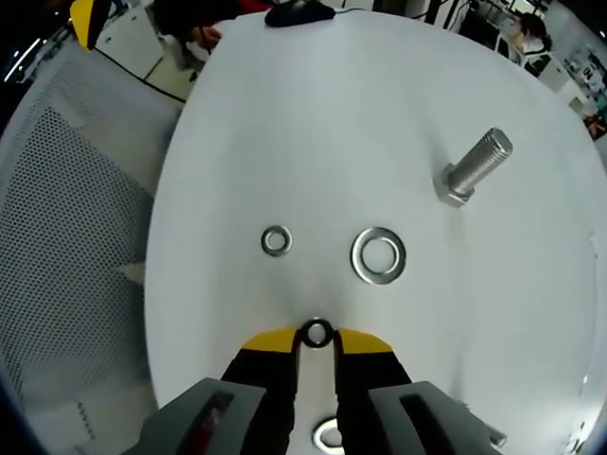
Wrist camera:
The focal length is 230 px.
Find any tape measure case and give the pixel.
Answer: No tape measure case in view
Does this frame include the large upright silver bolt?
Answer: Yes
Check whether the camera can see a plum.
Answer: No
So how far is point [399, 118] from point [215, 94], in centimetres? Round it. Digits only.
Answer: 17
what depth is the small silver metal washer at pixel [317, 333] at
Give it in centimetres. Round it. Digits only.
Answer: 12
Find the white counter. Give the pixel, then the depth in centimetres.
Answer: [310, 112], 16 cm
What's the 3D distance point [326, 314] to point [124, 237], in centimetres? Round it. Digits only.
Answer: 16
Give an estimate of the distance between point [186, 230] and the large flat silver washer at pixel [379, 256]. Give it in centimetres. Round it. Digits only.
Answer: 13
